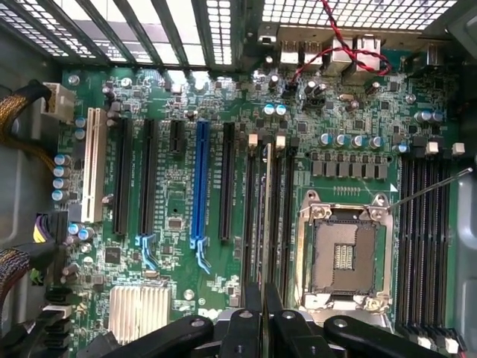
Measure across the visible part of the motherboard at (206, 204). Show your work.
Physical size ≈ 30.9 cm
Edges: (68, 213), (454, 190)
Size in pixels = √((454 − 68)² + (213 − 190)²) = 387 px
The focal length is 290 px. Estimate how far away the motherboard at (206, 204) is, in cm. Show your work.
Distance from the camera = focal length × physical size / size in pixels = 290 × 30.9 / 387 = 23.2 cm
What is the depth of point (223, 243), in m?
0.233
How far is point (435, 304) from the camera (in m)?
0.232
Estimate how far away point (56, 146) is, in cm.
23.4
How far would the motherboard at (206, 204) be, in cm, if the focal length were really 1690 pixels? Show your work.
Distance from the camera = focal length × physical size / size in pixels = 1690 × 30.9 / 387 = 134.9 cm
